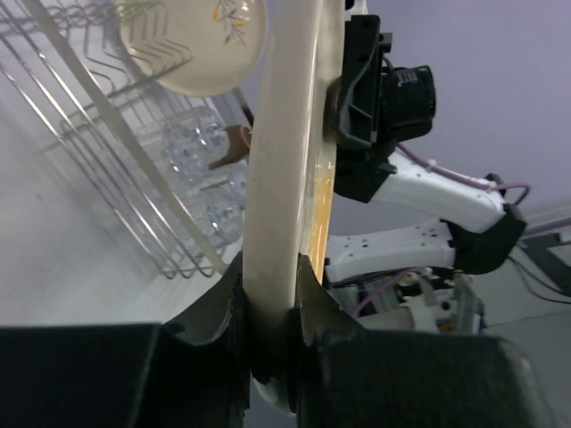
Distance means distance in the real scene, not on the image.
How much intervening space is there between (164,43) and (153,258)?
0.924ft

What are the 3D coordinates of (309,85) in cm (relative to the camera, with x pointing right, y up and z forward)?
(0.5, 3.5, 9.3)

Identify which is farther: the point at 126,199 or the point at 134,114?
the point at 134,114

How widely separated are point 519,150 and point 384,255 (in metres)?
0.45

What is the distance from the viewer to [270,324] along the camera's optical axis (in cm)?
9.9

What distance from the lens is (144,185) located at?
0.46 m

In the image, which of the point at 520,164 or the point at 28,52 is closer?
the point at 28,52

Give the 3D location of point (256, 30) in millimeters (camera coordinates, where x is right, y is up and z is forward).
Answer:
(-47, 251, 465)

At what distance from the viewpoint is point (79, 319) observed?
0.33m

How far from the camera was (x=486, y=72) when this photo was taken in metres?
0.68

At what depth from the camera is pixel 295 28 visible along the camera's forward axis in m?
0.10

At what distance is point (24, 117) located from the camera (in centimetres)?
33.6

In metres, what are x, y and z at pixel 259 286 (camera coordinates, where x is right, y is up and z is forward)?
(-0.009, -0.020, 0.098)

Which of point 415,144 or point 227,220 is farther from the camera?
point 415,144

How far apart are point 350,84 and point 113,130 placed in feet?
1.07

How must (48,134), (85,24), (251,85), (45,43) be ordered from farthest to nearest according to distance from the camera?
1. (251,85)
2. (85,24)
3. (45,43)
4. (48,134)

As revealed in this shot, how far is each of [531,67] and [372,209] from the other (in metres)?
0.43

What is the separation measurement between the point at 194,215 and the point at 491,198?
1.227ft

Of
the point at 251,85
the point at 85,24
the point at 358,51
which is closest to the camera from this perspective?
the point at 358,51

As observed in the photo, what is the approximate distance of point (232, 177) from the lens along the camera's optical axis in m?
0.45

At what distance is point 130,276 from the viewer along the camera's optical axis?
1.293 ft

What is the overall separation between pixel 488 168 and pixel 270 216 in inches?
32.11

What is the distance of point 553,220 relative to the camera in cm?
80.5
